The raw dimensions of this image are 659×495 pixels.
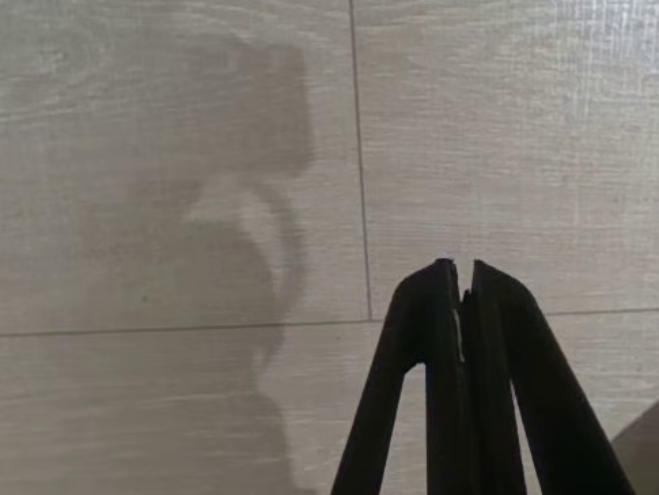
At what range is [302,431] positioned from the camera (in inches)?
18.87

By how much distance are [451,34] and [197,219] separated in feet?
0.497

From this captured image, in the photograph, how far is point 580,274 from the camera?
440 mm

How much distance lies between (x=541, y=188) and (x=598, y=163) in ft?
0.096

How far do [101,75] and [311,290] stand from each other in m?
0.143

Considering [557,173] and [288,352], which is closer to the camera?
[557,173]

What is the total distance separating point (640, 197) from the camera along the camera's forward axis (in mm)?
426

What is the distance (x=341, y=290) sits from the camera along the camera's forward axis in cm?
45.3

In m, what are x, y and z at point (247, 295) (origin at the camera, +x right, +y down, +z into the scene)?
(-0.041, 0.025, 0.458)

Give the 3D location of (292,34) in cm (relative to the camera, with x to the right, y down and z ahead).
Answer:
(-1.6, -9.7, 41.7)

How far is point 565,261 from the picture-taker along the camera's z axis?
0.439m

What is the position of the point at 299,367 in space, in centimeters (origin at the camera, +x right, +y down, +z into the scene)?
(-1.5, 6.4, 46.8)

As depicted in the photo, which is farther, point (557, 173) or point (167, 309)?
point (167, 309)

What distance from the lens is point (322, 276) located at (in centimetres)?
45.1

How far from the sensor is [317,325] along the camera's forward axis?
45.9 centimetres

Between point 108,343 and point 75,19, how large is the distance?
6.39 inches

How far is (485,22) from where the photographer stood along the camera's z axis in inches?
16.05

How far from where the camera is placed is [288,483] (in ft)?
1.609

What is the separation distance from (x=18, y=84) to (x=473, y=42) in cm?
21.5

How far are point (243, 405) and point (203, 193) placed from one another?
11.8 centimetres
